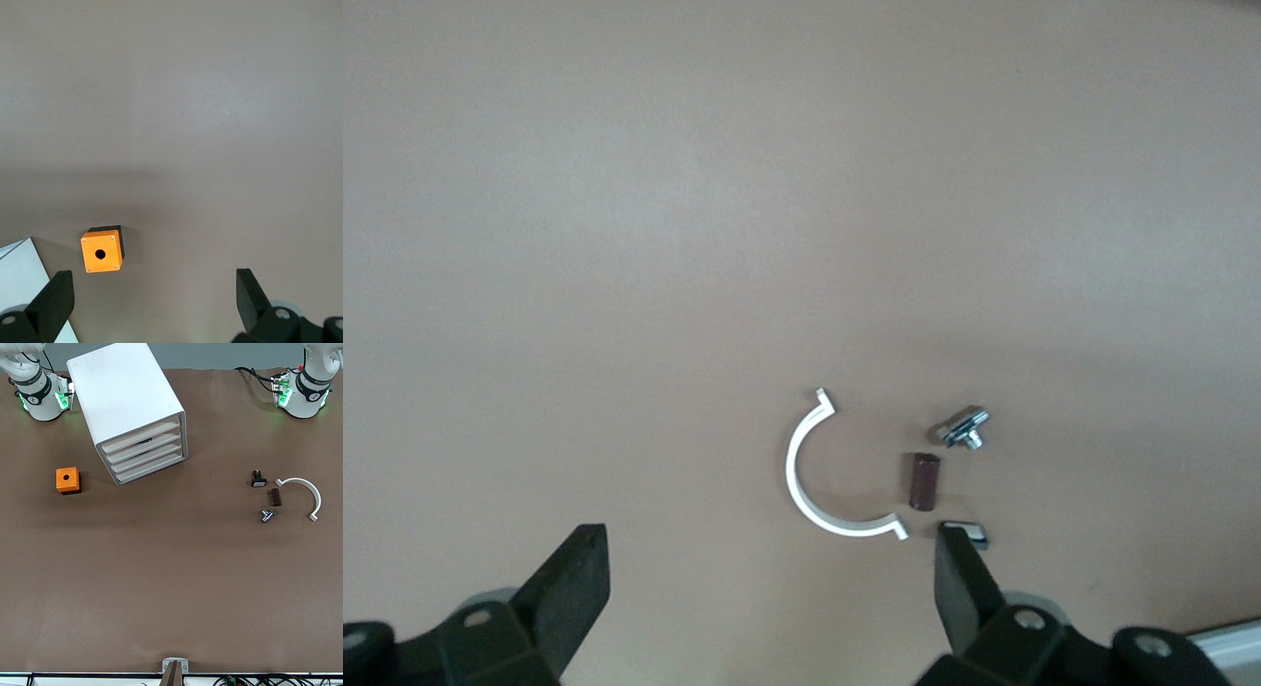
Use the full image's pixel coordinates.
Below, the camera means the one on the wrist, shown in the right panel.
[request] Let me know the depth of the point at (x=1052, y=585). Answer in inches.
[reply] 26.4 in.
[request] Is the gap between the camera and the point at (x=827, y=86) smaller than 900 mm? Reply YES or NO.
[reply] YES.
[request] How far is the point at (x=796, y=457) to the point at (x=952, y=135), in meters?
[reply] 0.401 m.
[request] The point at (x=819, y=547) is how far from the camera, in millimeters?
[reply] 672 mm.
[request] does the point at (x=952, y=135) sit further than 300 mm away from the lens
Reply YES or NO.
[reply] YES.
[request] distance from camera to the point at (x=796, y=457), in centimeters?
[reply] 65.4 cm.
